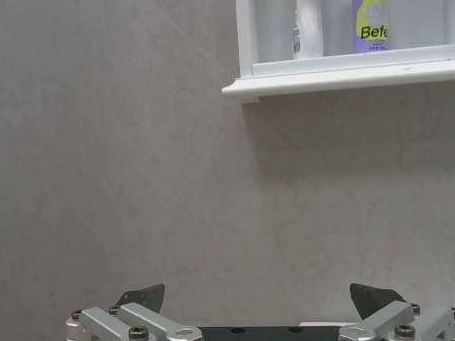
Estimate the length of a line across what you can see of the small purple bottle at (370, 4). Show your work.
Actual span: about 4.3 cm
Edge pixels: (353, 5), (388, 4)
Span in the image = sqrt((388 - 353)^2 + (5 - 4)^2) = 35 px
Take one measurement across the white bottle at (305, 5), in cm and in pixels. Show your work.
Actual span: about 3.4 cm
Edge pixels: (295, 5), (320, 5)
Span in the image = 320 - 295 = 25 px
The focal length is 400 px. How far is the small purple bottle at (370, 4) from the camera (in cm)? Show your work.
Distance from the camera = focal length * actual span / span in the image = 400 * 4.3 / 35 = 49.1 cm
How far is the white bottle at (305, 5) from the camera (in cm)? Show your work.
Distance from the camera = focal length * actual span / span in the image = 400 * 3.4 / 25 = 54.4 cm
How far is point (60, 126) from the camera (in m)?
0.711
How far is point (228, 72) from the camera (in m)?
0.639
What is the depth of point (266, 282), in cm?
68.4
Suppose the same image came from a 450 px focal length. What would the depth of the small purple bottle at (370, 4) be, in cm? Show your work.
Distance from the camera = focal length * actual span / span in the image = 450 * 4.3 / 35 = 55.3 cm
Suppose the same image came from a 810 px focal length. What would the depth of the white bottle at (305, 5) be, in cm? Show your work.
Distance from the camera = focal length * actual span / span in the image = 810 * 3.4 / 25 = 110.2 cm
